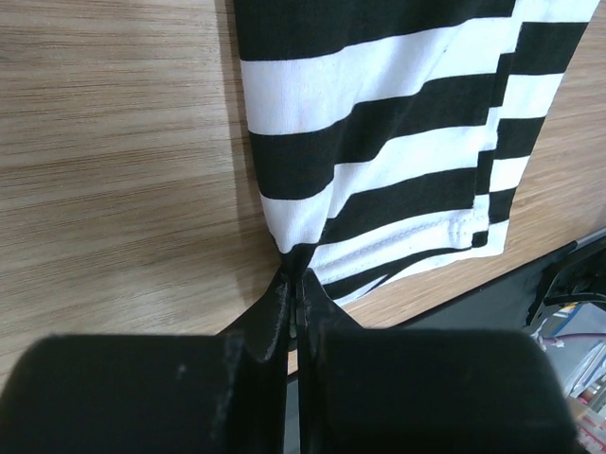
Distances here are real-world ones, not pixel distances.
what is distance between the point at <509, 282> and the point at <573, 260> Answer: 0.083 meters.
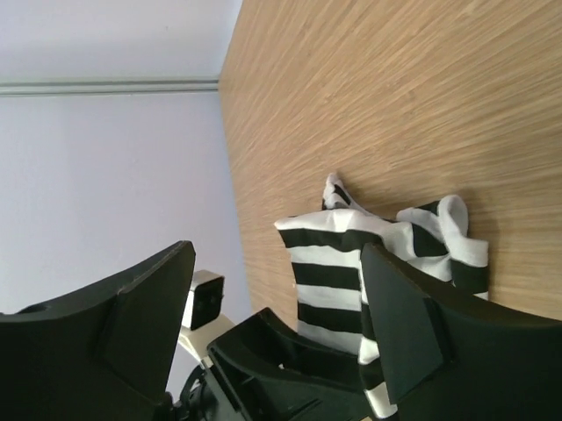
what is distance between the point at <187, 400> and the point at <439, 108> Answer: 0.293 meters.
